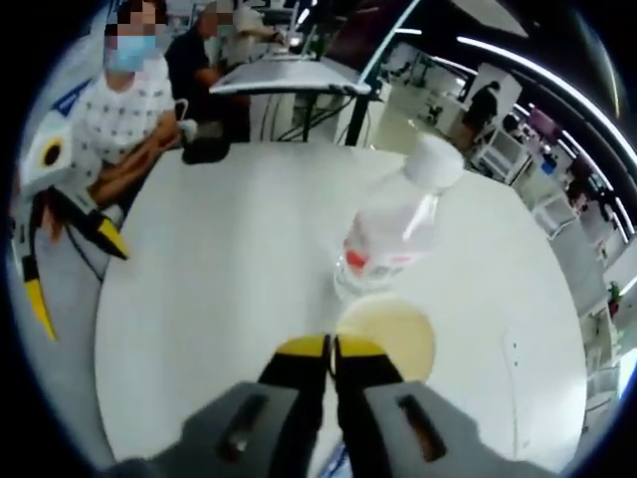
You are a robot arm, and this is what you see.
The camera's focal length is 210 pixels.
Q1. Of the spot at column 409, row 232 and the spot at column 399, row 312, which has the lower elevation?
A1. the spot at column 399, row 312

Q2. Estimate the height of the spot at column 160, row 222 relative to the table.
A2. around 0.0 centimeters

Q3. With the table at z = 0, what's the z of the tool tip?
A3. around 7.7 centimeters

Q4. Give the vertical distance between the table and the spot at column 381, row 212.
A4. around 12.3 centimeters

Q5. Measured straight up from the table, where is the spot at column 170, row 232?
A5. around 0.0 centimeters

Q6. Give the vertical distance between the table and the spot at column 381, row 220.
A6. around 12.0 centimeters

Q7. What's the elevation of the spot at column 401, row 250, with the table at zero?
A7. around 11.1 centimeters

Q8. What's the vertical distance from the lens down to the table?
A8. around 20.8 centimeters

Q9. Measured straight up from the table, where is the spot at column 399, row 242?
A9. around 11.6 centimeters

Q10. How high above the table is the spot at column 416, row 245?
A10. around 11.6 centimeters

